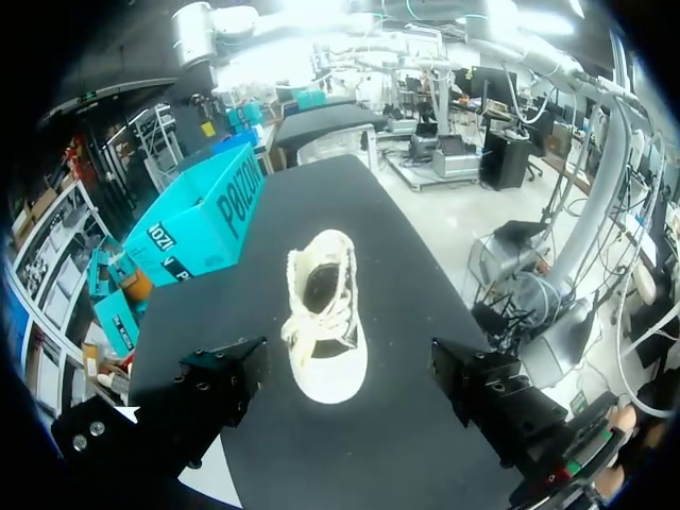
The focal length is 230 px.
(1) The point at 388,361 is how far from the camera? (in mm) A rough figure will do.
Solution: 269 millimeters
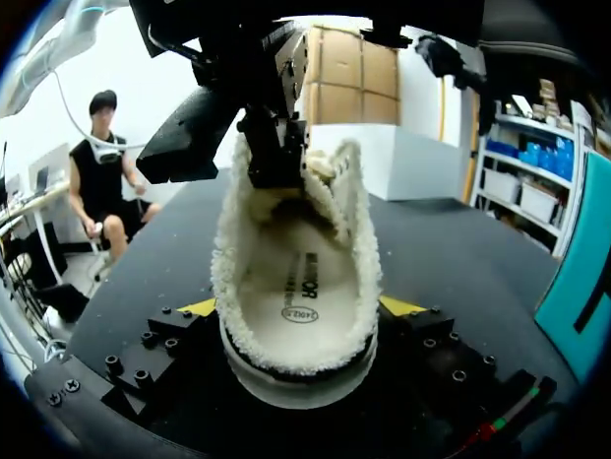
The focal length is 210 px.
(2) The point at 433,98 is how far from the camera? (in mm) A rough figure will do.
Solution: 1510 millimeters
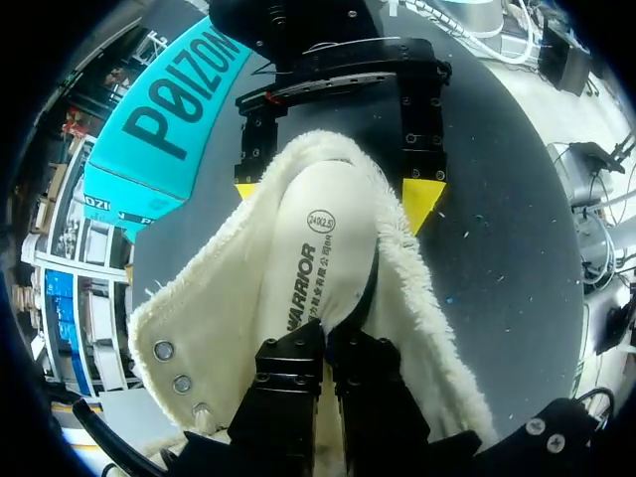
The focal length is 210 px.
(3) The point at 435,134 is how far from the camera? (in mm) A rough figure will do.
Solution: 77 millimeters
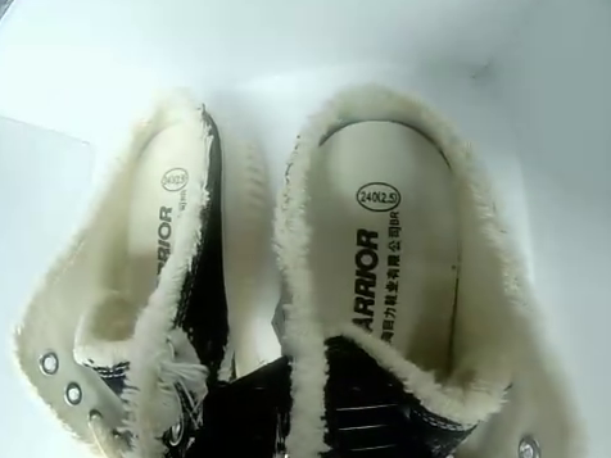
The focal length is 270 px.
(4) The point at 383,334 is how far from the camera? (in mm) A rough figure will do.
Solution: 102 millimeters
